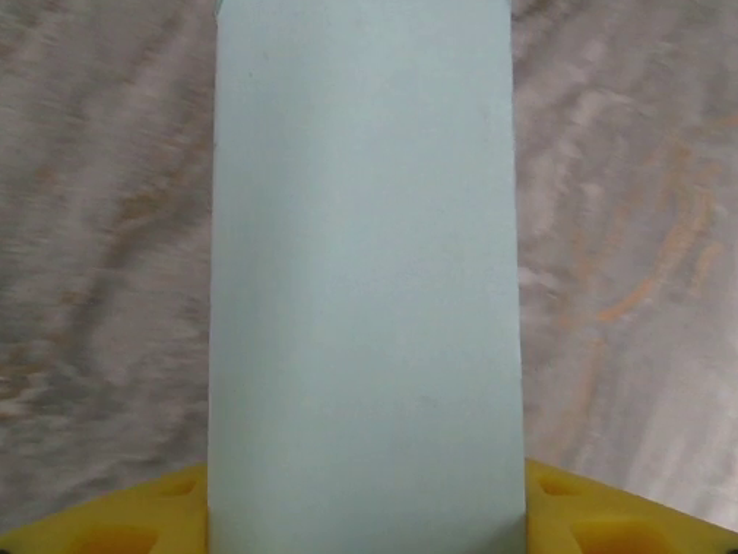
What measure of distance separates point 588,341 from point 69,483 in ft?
0.610

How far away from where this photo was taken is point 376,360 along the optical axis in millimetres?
73

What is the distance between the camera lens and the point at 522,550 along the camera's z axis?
0.063 m

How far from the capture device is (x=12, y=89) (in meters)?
0.220

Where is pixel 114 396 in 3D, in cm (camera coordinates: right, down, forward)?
(-9.1, 4.3, 20.2)

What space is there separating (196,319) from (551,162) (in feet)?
0.434

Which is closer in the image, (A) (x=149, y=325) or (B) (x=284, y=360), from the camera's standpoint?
(B) (x=284, y=360)

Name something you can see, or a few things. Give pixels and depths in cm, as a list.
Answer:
- paper box (363, 294): 7.4 cm

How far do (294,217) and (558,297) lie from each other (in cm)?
13.3

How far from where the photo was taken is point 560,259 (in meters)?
0.187

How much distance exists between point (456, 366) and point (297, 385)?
0.020 meters

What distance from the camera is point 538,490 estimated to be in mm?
78

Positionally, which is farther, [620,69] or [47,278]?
[47,278]

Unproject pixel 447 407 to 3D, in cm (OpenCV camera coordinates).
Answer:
(1.0, 1.6, 7.3)

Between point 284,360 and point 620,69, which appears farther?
point 620,69

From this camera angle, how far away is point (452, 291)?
0.074 m

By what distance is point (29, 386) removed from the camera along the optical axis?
207 mm

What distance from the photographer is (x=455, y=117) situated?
76mm
